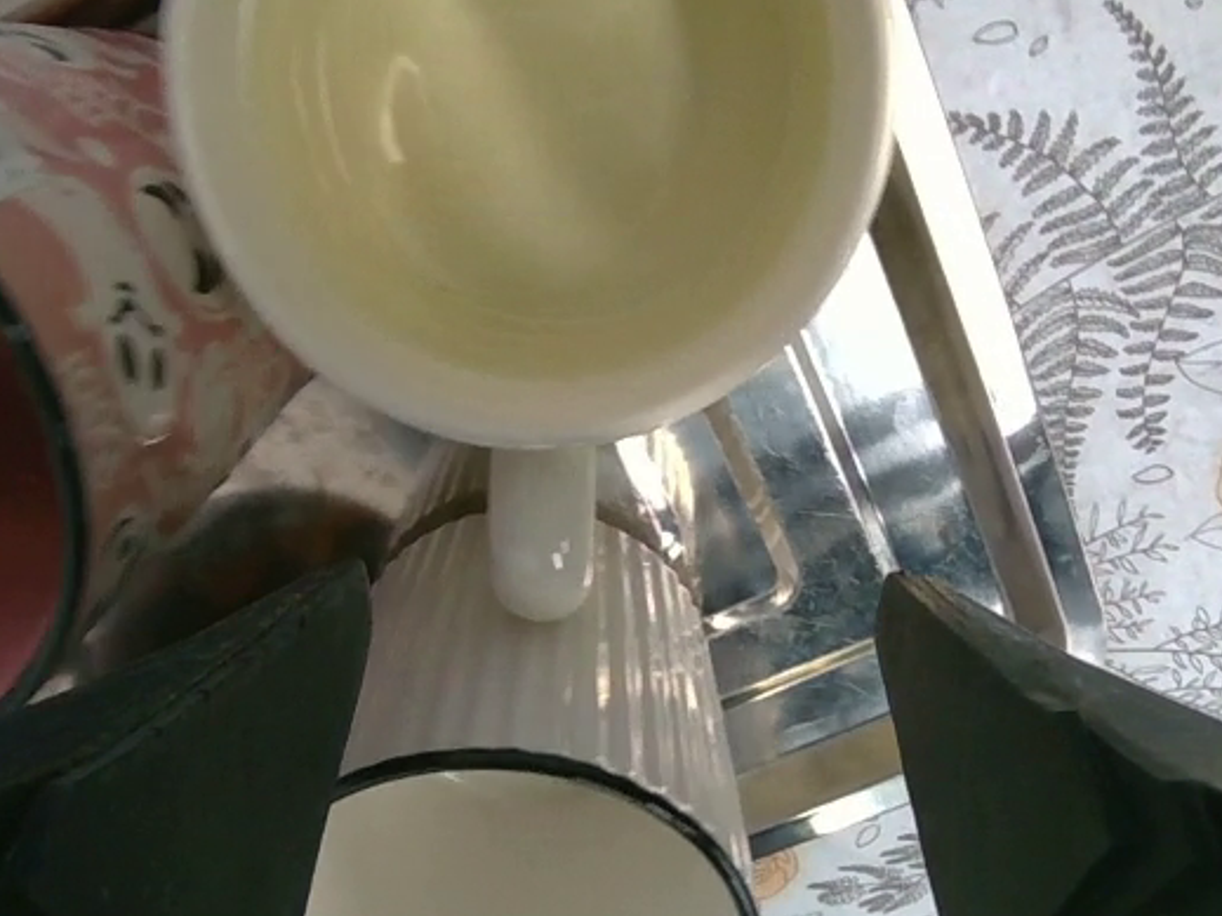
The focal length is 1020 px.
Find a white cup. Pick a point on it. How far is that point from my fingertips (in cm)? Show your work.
Where the fingertips would meet: pixel (623, 600), depth ≈ 14.9 cm
White cup: pixel (568, 403), depth ≈ 13.9 cm
Ahead = object depth - fingertip depth = 13.9 - 14.9 = -1.0 cm
Right of the fingertips ≈ -0.7 cm
Down from the fingertips ≈ -2.8 cm
Total distance = √(ahead² + right² + down²) = √((-1.0)² + (-0.7)² + (-2.8)²) = 3.1 cm
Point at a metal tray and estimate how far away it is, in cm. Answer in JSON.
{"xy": [865, 467], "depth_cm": 23.6}
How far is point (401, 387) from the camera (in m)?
0.136
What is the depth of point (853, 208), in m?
0.130
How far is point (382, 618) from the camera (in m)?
0.196
